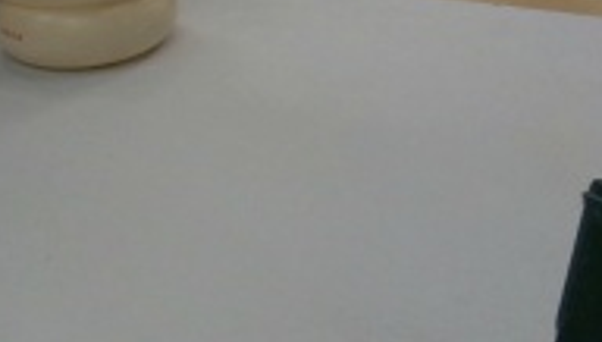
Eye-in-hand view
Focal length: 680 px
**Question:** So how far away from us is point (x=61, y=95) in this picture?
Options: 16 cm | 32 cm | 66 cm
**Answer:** 32 cm

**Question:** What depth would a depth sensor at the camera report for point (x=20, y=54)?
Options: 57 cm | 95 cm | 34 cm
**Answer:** 34 cm

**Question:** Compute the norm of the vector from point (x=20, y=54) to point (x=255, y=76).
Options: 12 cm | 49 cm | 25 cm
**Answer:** 12 cm

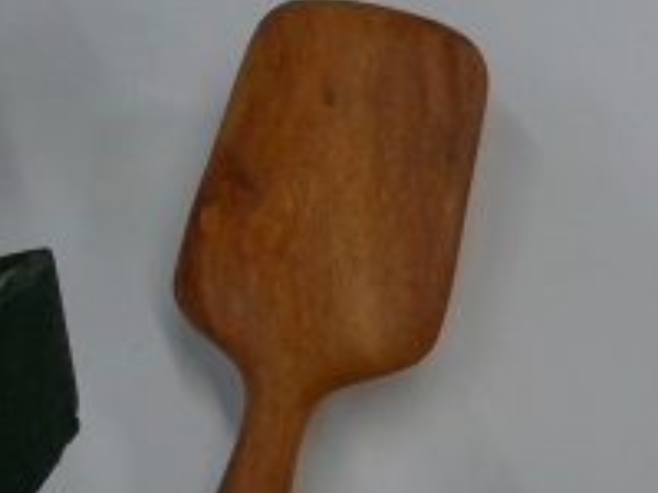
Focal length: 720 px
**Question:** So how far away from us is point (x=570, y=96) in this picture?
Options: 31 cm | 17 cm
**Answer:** 31 cm

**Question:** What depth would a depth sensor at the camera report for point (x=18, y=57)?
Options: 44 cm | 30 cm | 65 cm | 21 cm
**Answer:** 30 cm

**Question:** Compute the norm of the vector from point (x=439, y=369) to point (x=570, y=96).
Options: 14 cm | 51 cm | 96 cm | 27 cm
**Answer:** 14 cm

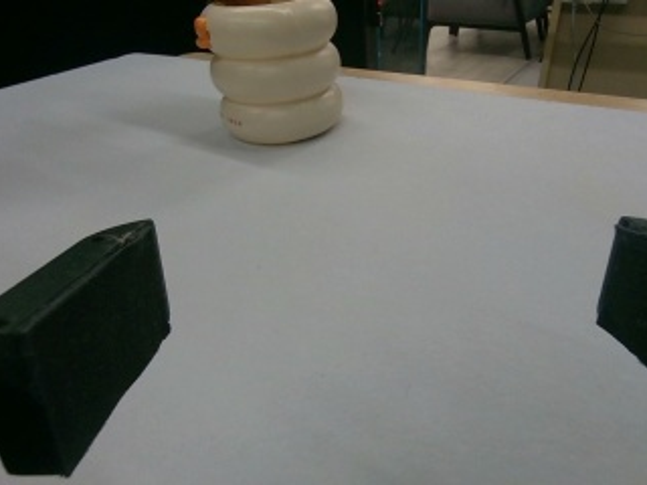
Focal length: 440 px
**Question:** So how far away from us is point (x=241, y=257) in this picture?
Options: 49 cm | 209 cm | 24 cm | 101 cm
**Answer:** 24 cm

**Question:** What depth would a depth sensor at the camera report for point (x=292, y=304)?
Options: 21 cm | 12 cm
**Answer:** 21 cm

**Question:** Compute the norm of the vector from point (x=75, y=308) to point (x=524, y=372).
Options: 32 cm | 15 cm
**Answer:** 15 cm

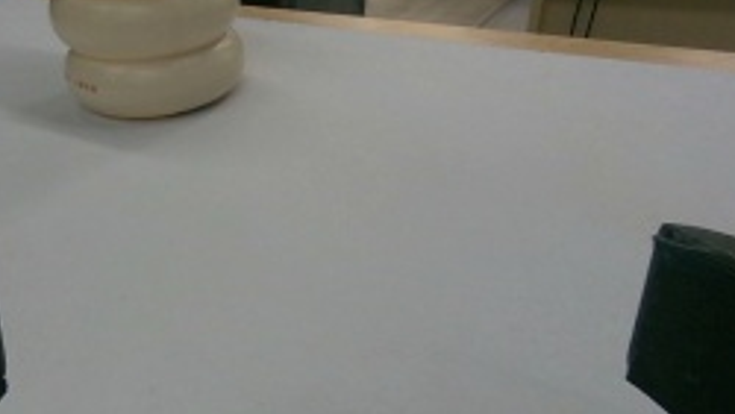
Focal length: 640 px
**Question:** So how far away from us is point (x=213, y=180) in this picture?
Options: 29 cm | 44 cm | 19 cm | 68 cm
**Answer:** 29 cm

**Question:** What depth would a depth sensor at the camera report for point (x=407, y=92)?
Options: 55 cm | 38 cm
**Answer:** 38 cm

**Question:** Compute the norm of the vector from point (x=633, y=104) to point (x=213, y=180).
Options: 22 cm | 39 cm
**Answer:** 22 cm

